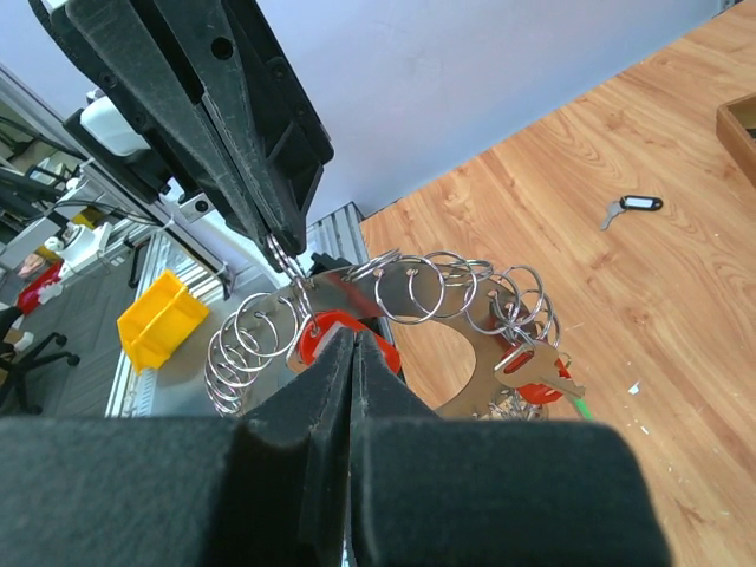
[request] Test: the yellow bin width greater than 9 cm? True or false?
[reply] True
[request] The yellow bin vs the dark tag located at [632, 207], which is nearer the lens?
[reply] Of the yellow bin and the dark tag located at [632, 207], the camera is closer to the dark tag.
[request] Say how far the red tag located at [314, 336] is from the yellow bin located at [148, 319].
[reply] The 3D distance between the red tag located at [314, 336] and the yellow bin comes to 87.0 cm.
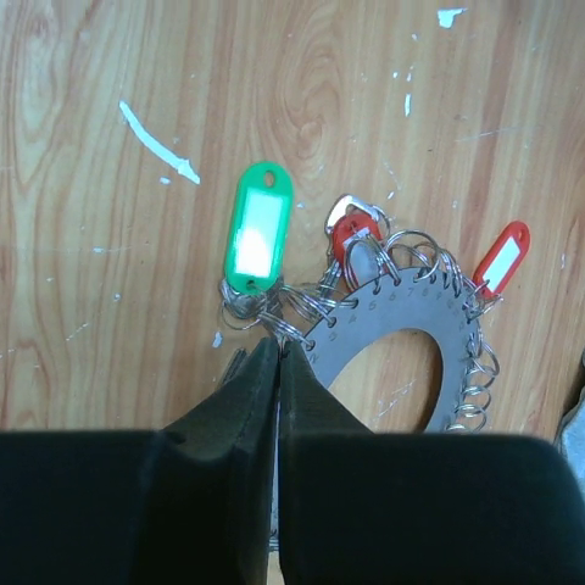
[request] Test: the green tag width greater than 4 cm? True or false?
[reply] False
